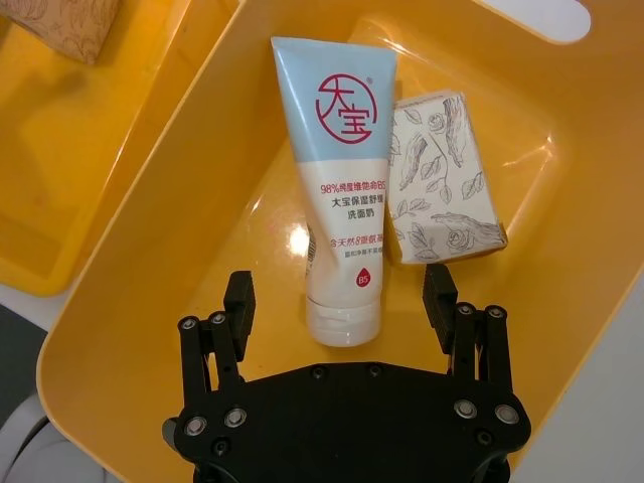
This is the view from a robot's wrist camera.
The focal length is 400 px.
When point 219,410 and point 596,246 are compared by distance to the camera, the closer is point 219,410.
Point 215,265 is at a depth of 272 mm.
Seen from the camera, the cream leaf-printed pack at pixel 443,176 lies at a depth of 217 mm.
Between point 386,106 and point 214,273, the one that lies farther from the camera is point 214,273.
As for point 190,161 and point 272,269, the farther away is point 272,269.
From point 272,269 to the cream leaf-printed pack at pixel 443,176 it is 128 mm.
